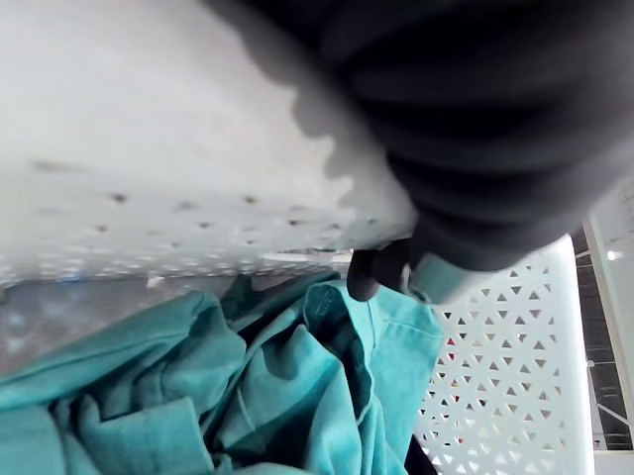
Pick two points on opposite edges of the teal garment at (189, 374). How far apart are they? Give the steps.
Real size: about 20.4 cm
Edge pixels: (11, 374), (430, 374)
Size in pixels = 430 - 11 = 419 px
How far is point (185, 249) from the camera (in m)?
0.079
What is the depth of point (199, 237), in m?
0.070
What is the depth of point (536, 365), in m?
0.189
